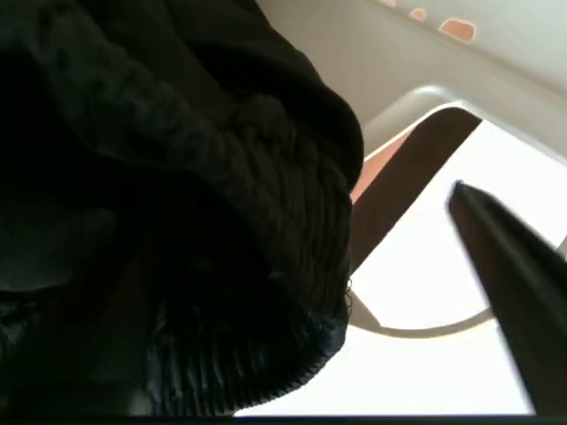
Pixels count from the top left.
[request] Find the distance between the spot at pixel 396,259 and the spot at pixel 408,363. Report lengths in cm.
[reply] Somewhere around 15.0 centimetres.
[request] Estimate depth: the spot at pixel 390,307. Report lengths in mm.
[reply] I'd estimate 581 millimetres.
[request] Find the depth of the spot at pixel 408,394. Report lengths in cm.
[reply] Somewhere near 53.1 centimetres.
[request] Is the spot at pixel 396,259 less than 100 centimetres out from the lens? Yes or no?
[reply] Yes.
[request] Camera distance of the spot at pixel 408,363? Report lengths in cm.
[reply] Approximately 54.4 centimetres.
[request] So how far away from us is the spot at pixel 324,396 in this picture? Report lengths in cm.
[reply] The camera is 62.8 centimetres from the spot at pixel 324,396.
